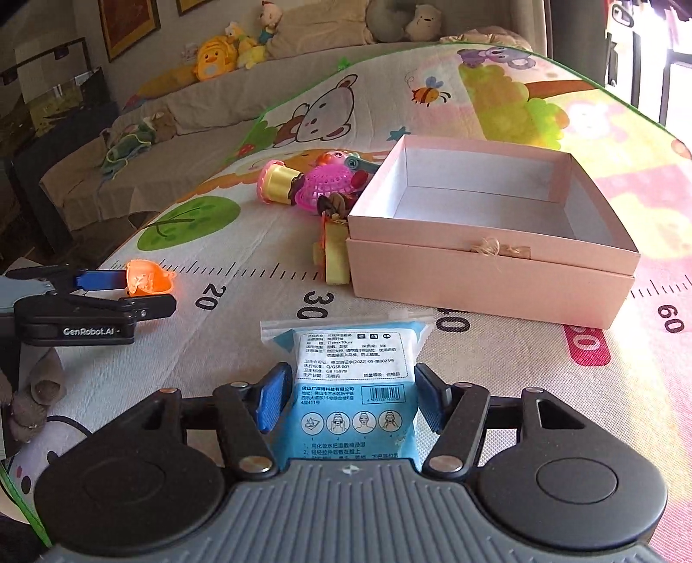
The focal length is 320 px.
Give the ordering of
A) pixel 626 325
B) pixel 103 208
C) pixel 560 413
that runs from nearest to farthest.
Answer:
1. pixel 560 413
2. pixel 626 325
3. pixel 103 208

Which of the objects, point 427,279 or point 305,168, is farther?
point 305,168

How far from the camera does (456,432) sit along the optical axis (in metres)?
0.067

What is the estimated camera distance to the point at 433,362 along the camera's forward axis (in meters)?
0.191

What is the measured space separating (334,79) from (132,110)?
5.603ft

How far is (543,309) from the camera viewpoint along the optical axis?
0.617 ft

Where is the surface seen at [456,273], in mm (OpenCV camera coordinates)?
(69, -13, 199)

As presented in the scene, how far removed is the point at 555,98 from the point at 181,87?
1814 mm

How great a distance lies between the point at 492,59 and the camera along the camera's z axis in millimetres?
447

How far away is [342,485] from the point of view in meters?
0.051

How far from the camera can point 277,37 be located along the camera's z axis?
1.070 meters

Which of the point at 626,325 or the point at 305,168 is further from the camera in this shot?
the point at 305,168

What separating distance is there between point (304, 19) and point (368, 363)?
5.063ft

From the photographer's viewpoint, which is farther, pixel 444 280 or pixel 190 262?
pixel 190 262

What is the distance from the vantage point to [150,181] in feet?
3.207

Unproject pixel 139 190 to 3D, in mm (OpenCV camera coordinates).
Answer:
(-821, -401, 1022)

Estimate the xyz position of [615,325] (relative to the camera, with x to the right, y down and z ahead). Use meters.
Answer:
(0.200, 0.024, 0.181)

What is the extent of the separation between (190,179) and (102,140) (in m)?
1.553

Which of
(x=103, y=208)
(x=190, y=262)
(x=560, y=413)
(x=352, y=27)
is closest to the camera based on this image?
(x=560, y=413)

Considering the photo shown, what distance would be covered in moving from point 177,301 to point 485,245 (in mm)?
255

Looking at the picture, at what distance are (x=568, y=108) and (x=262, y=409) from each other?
1.847 feet

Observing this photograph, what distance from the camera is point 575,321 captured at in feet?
0.599

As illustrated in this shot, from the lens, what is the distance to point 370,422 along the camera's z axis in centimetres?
11.3
